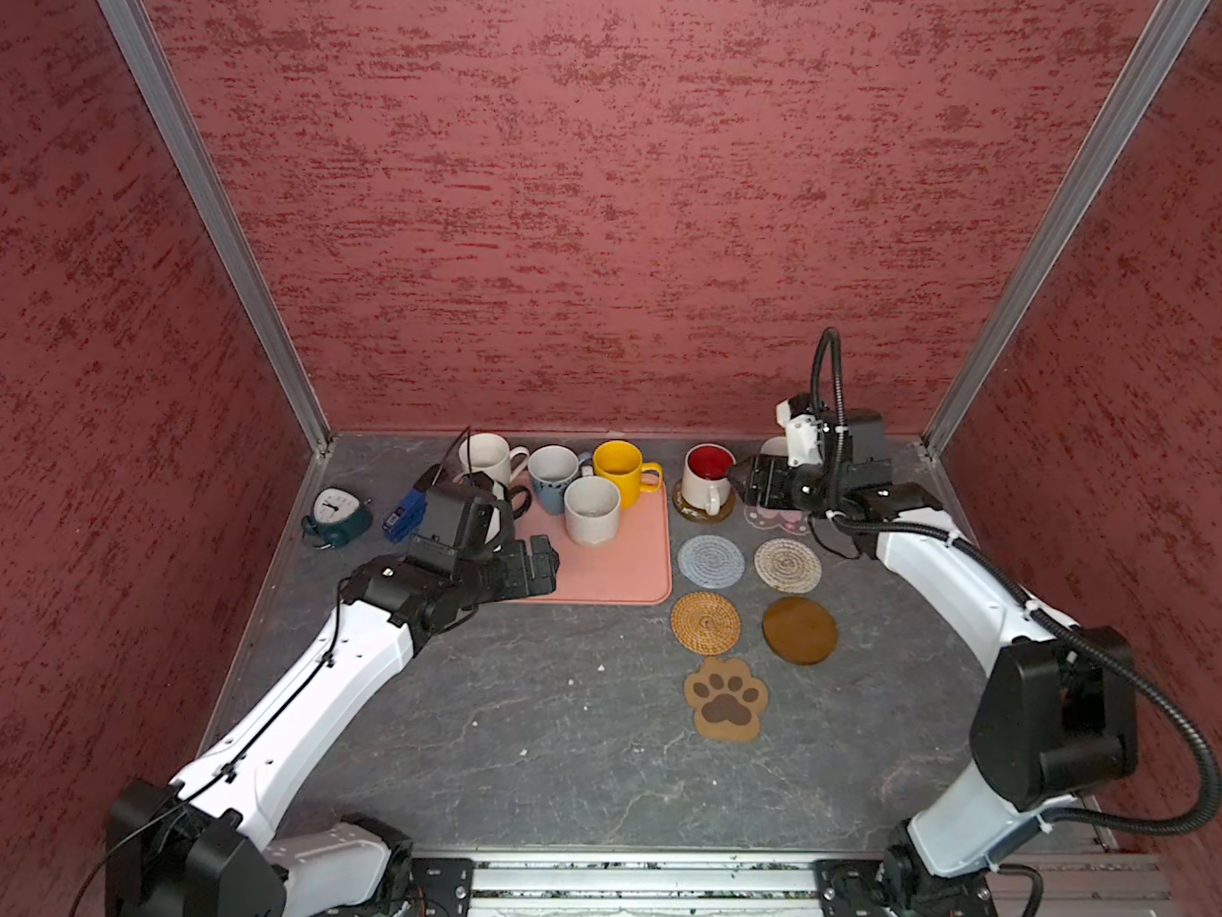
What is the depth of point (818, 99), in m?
0.808
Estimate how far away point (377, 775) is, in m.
0.848
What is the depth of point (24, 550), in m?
0.625
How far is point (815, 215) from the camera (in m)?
0.920
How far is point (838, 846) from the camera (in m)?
0.800
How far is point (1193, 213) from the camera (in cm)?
73.1
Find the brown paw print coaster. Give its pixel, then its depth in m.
(727, 701), 0.912 m
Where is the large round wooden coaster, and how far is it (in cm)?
(799, 630), 97.8 cm
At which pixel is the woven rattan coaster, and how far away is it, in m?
(705, 623), 0.984 m
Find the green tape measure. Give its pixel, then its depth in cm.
(338, 516), 106.3 cm
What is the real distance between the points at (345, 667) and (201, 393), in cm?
62.5
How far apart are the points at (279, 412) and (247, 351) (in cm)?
13.5
